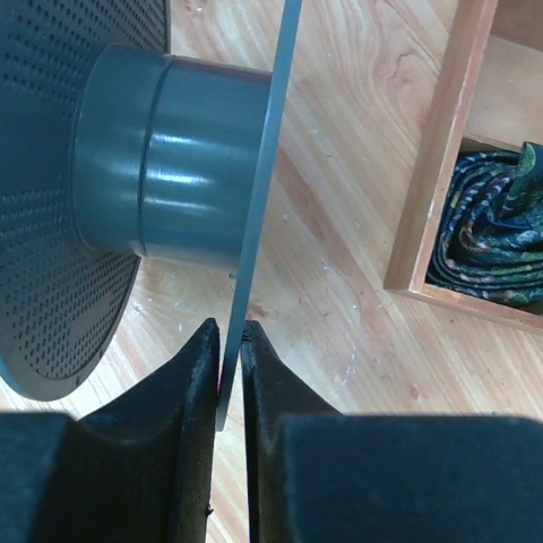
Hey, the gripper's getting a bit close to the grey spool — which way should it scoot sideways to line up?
left
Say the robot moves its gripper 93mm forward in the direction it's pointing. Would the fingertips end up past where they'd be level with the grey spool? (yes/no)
yes
